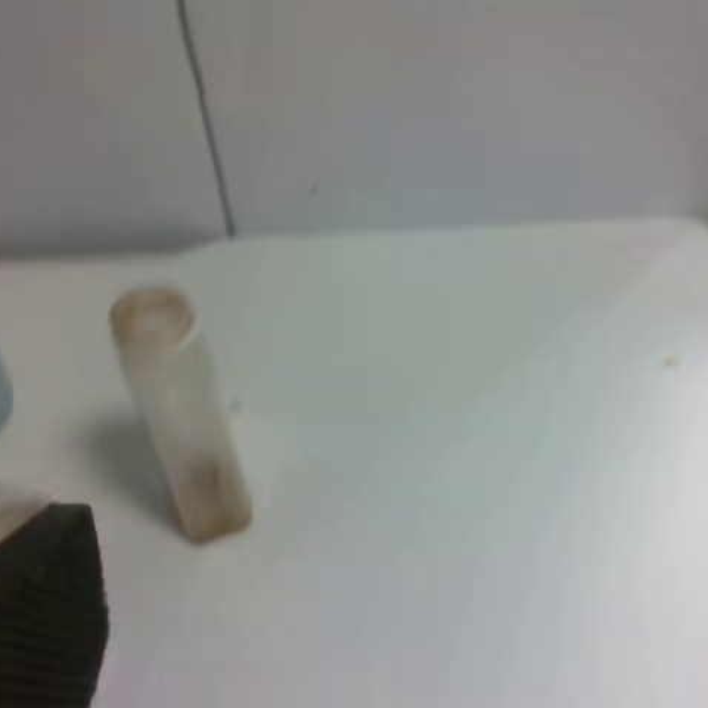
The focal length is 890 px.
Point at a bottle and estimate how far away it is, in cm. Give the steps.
Pixel: (180, 419)
Endpoints: (143, 423), (220, 398)
Size in the image = √((220 - 143)² + (423 - 398)²) = 81 px
Real size ≈ 3.9 cm
Distance from the camera = focal length × real size / size in the image = 890 × 3.9 / 81 = 42.9 cm
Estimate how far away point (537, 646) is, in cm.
44.9
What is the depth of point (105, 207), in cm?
70.9
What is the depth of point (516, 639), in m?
0.453
